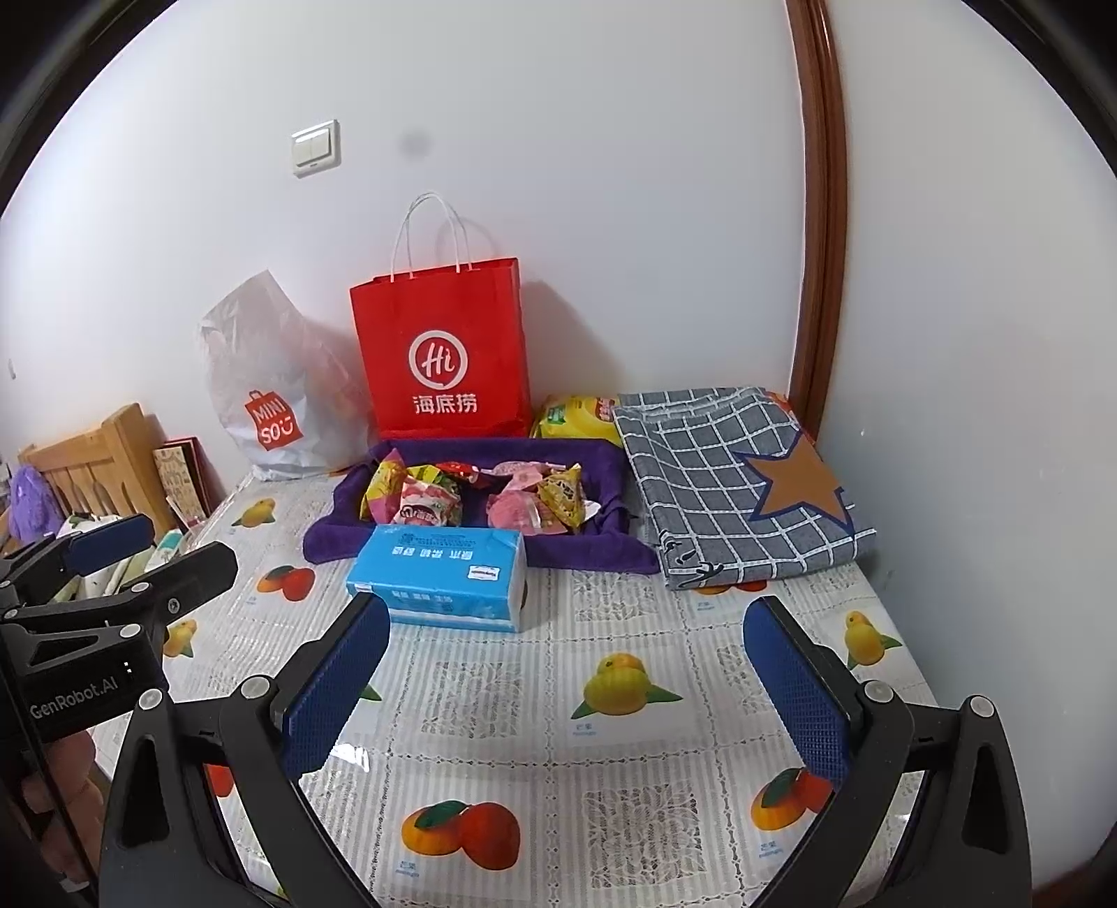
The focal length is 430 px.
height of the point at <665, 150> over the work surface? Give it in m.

0.443

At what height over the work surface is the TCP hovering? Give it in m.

0.214

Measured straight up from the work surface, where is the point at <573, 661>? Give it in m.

0.000

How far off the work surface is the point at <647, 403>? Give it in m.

0.060

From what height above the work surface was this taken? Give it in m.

0.316

